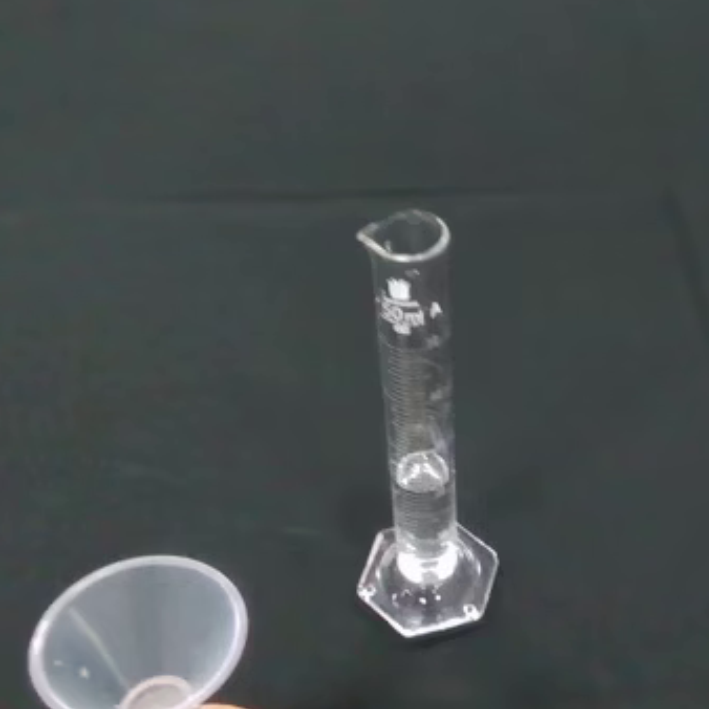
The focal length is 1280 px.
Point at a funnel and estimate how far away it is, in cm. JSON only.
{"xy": [137, 642], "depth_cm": 41.7}
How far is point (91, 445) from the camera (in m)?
0.62
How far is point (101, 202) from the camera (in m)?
0.76
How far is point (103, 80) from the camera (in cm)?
86.3
